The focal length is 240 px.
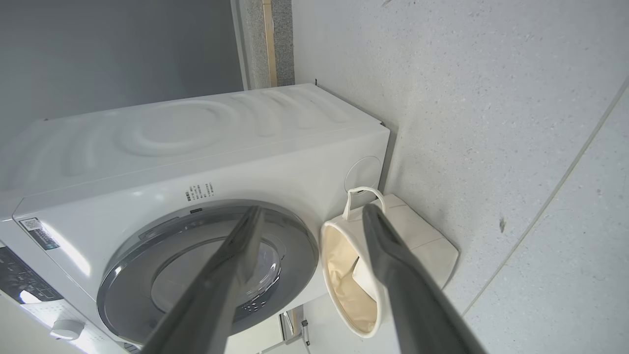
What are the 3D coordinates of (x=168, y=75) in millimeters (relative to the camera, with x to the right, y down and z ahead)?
(-615, -421, 1021)

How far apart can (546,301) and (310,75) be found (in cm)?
94.9

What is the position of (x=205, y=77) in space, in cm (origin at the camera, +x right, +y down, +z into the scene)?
(-48.1, -43.7, 108.1)

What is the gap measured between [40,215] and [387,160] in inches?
26.80

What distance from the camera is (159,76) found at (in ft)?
3.314

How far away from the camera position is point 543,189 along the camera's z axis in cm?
33.0

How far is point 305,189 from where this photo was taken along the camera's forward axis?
1.737ft

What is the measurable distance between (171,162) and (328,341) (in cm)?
158.5

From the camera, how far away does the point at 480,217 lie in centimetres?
43.1

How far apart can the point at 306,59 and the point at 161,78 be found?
2.039 ft

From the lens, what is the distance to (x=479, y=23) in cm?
36.6

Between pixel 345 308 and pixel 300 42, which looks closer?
pixel 345 308

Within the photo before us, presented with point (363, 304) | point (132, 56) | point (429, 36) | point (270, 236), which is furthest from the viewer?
point (132, 56)

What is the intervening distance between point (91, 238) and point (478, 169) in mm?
678

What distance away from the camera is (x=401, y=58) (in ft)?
1.752

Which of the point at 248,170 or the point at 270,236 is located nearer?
the point at 248,170

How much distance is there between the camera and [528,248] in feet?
1.179

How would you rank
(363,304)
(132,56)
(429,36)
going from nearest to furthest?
(429,36) → (363,304) → (132,56)

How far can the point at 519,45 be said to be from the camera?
12.74 inches

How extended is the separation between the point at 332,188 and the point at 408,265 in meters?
0.485

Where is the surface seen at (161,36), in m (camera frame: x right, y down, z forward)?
(-0.602, -0.552, 0.947)

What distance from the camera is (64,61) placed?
0.858 metres

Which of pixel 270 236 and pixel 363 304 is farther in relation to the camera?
pixel 363 304
